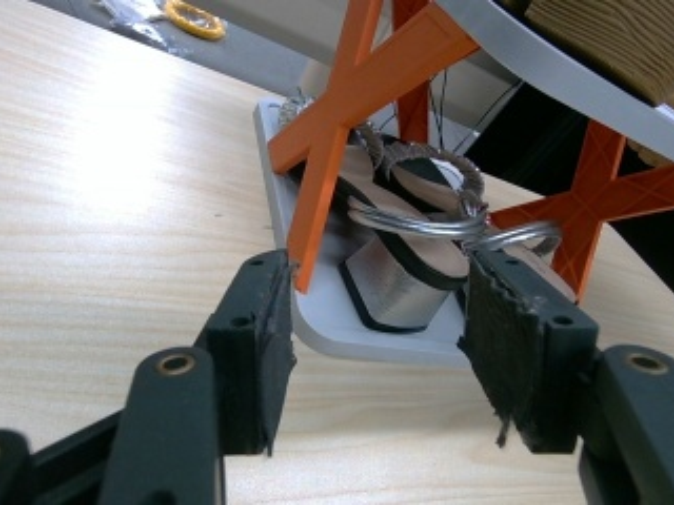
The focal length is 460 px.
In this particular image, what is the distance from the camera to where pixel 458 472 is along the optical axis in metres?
0.23

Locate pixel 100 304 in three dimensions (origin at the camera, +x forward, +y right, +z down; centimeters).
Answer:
(20.0, -10.4, 2.3)

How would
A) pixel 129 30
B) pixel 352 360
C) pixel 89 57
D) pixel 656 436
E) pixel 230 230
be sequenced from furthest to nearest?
pixel 129 30
pixel 89 57
pixel 230 230
pixel 352 360
pixel 656 436

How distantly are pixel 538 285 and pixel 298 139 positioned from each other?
0.23 metres

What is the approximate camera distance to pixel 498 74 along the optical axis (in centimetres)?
169.2

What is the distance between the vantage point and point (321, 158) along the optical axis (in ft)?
0.84

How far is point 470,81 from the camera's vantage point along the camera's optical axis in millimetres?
1688

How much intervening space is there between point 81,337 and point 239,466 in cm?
8.2

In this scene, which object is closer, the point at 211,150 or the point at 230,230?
the point at 230,230

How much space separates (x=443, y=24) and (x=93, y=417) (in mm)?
202

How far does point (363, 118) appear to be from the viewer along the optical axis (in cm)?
23.4

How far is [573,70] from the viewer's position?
14.8 centimetres

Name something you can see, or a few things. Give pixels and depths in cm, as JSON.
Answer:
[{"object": "white base plate", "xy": [319, 327], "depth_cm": 24.0}]

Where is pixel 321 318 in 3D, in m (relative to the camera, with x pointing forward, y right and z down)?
(0.246, -0.008, 0.036)

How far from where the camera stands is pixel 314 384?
22.6cm

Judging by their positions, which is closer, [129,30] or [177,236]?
[177,236]

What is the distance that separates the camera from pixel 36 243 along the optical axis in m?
0.21

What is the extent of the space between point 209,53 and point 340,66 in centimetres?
191.3
